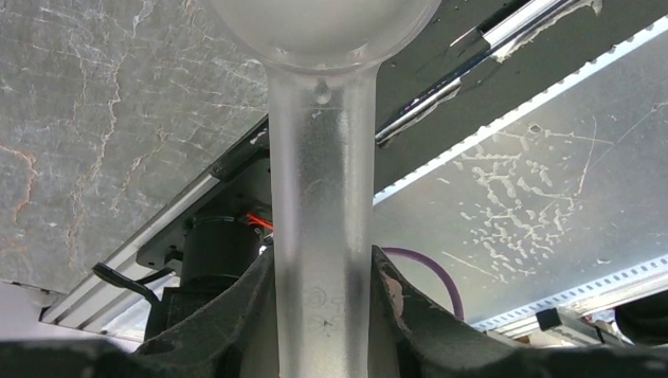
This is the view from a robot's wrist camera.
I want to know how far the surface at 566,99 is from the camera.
Its depth is about 31.5 centimetres.
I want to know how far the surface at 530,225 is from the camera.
Its depth is about 44.5 centimetres.
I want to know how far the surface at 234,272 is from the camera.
Its depth is about 34.3 centimetres.
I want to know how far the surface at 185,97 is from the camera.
Its depth is about 29.1 centimetres.
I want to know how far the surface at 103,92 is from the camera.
Its depth is about 28.2 centimetres.
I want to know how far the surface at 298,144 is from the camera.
Its depth is about 10.5 centimetres.
